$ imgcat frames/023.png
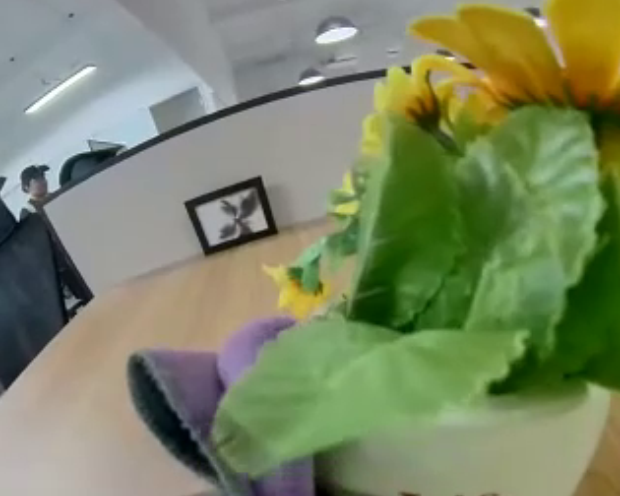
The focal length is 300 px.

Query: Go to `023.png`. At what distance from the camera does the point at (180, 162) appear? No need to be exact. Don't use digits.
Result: Fifty-five centimetres.
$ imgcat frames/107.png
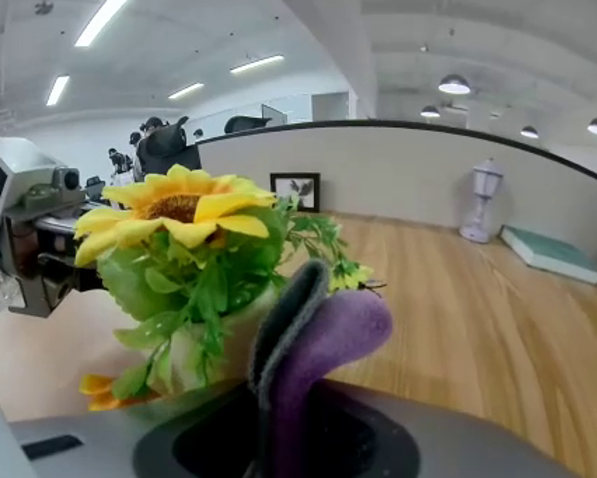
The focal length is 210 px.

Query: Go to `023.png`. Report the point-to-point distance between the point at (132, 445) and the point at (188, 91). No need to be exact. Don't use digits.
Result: Five hundred fifteen centimetres.
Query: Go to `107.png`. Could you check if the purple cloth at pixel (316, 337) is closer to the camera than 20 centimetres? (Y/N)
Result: Y.
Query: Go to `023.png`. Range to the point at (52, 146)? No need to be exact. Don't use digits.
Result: Three hundred ninety-eight centimetres.
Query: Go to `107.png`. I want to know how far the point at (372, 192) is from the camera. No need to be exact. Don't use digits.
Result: Fifty-seven centimetres.
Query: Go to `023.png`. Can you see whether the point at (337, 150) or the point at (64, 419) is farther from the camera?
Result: The point at (337, 150).
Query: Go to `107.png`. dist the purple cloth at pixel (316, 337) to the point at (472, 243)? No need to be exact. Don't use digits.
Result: Fifty-two centimetres.
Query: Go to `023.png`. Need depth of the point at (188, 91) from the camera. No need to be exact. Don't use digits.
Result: Four hundred thirty-one centimetres.
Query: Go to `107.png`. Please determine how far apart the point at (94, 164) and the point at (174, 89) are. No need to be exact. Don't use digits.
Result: Two hundred seventy-three centimetres.
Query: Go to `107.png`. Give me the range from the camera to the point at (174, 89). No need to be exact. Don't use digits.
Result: Four hundred forty-six centimetres.
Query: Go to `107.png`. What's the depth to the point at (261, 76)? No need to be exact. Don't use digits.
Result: Four hundred forty-one centimetres.
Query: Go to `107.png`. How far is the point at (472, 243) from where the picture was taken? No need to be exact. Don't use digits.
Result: Forty-two centimetres.
